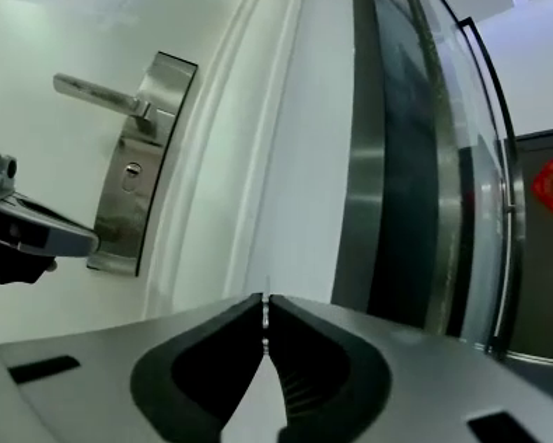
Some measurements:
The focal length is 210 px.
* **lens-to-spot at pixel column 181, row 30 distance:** 25 centimeters
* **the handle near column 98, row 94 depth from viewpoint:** 16 centimeters
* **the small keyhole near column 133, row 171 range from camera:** 24 centimeters
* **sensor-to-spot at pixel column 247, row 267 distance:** 27 centimeters
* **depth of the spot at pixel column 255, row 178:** 27 centimeters
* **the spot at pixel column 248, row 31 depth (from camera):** 27 centimeters
